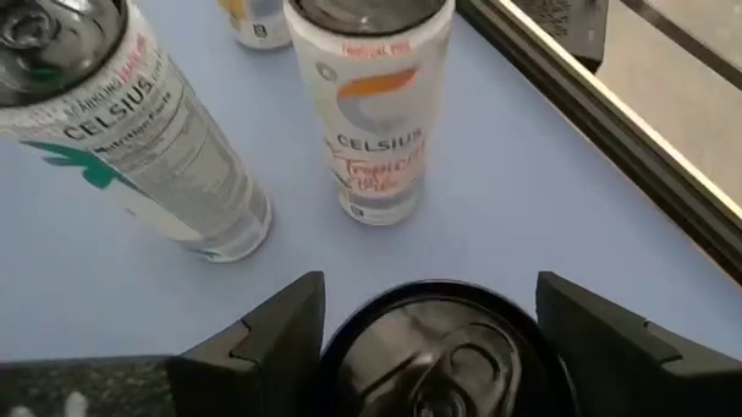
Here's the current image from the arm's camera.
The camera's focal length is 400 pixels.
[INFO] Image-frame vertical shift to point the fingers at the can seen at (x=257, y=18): Up.
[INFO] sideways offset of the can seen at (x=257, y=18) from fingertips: Left 10.9 centimeters.
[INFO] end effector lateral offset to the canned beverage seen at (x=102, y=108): Left 9.6 centimeters.
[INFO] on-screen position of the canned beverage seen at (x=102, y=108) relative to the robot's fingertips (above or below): Above.
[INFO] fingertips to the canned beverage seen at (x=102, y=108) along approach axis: 2.2 centimeters.
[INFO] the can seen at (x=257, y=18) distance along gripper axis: 21.2 centimeters.
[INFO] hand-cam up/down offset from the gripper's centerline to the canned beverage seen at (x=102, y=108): Up 4.7 centimeters.
